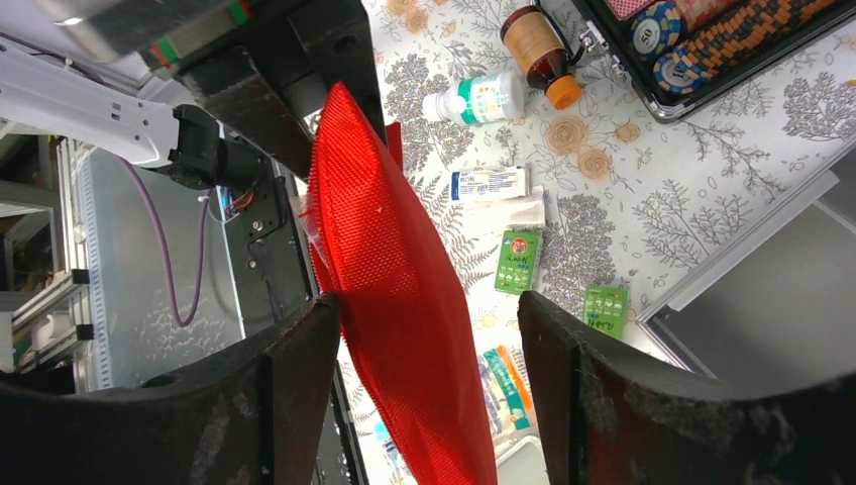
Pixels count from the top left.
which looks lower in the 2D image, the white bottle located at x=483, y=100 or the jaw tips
the jaw tips
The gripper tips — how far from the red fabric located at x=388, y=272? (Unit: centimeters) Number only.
2.0
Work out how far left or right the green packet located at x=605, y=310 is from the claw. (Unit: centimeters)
right 14.9
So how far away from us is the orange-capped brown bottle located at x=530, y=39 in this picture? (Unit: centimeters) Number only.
40.5
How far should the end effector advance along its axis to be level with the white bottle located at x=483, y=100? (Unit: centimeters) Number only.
29.9
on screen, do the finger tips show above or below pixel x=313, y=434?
above
